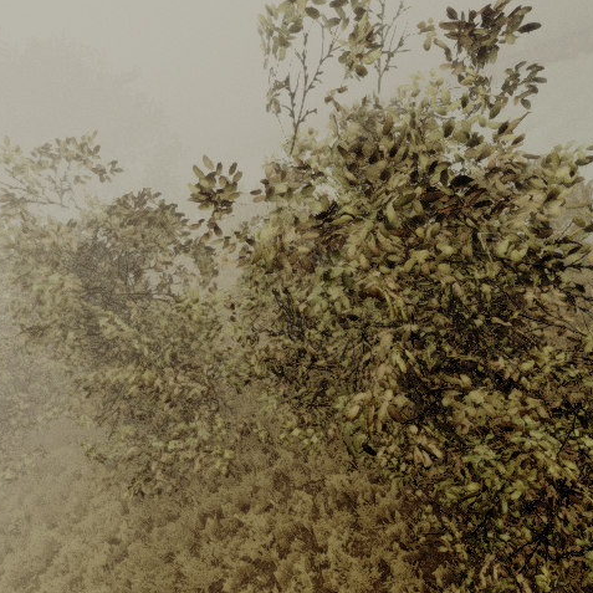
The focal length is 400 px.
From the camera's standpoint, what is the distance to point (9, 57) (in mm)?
23698

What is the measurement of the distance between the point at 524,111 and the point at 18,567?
30.9m

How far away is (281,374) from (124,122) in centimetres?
3005

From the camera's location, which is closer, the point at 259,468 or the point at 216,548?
the point at 216,548

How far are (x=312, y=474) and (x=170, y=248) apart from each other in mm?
13672

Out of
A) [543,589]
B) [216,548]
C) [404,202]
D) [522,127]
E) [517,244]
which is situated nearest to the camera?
[404,202]

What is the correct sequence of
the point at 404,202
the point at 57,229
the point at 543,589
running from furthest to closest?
the point at 57,229
the point at 543,589
the point at 404,202

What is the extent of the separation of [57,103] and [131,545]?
26.0 m

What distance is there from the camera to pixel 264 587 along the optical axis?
22.1ft

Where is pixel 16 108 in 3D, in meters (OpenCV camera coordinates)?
(-18.21, -12.24, 24.47)

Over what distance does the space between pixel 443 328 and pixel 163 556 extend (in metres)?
6.84

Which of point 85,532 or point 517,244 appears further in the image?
point 85,532

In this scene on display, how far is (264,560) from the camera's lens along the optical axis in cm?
696

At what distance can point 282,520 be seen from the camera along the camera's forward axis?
23.7ft

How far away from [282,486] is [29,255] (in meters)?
6.23

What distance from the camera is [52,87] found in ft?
84.0

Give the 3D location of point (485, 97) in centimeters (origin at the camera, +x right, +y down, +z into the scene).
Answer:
(186, -198, 392)

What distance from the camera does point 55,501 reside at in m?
9.39

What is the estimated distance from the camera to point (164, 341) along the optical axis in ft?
22.7

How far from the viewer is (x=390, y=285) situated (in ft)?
9.84

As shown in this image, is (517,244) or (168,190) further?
(168,190)

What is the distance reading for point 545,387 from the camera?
4518 millimetres
